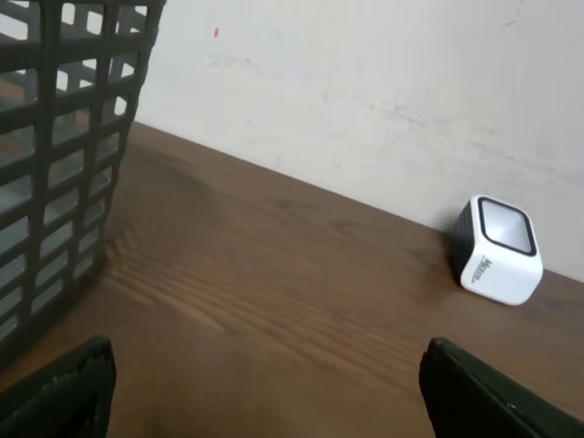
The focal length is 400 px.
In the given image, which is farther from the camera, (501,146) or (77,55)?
(501,146)

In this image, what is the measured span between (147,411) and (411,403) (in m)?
0.206

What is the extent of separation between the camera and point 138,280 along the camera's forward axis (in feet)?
1.104

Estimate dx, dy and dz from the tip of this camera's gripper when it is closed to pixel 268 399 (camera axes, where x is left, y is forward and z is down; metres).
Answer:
(0.010, 0.188, 0.096)

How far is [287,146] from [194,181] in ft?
0.554

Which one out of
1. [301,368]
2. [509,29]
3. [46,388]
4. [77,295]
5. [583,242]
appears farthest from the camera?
[583,242]

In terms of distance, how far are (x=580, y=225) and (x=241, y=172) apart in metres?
0.510

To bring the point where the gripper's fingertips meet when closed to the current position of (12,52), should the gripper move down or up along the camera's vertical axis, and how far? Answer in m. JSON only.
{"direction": "up", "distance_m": 0.087}

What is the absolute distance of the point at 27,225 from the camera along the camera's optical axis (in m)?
0.173

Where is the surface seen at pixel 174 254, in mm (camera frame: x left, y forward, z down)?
(116, 381, 35)

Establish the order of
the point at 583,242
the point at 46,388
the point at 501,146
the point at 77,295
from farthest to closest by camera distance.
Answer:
the point at 583,242 > the point at 501,146 > the point at 77,295 > the point at 46,388

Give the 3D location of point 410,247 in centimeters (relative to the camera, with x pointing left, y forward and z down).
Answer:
(-16.2, 55.4, 3.9)

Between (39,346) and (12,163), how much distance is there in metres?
0.169

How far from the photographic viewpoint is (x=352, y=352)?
0.350 m

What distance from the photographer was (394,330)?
39.4 cm

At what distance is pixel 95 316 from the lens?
291 millimetres

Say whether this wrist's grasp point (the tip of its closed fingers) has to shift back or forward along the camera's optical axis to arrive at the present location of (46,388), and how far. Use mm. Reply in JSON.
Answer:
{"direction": "back", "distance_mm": 27}

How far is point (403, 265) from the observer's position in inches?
19.91

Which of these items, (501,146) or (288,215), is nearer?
(288,215)

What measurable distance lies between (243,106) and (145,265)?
32.1cm

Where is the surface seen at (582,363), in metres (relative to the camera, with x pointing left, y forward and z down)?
(-0.319, 0.454, 0.159)

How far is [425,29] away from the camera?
20.37 inches

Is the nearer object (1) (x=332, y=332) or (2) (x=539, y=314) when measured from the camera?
(1) (x=332, y=332)

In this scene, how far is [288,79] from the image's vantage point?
0.563 meters

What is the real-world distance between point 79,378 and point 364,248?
45.1 centimetres

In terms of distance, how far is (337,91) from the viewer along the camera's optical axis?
0.564m

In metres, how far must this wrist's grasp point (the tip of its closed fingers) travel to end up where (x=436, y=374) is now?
0.040
